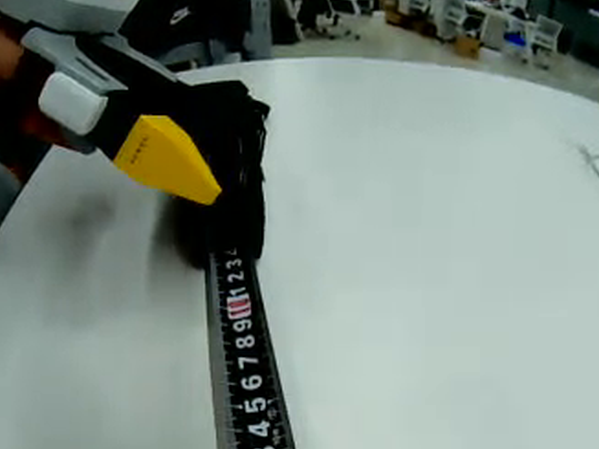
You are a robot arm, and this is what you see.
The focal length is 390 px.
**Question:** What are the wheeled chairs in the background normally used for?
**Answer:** They are normally used for sitting on, such as when working at a desk.

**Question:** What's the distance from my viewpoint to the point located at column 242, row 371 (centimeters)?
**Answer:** 14.4 centimeters.

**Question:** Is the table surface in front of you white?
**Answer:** Yes, the table surface is white.

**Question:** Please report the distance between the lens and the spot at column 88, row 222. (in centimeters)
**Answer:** 23.6 centimeters.

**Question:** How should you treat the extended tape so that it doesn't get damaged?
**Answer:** Avoid bending or creasing it.

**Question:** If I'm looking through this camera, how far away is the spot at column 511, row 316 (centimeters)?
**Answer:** 18.7 centimeters.

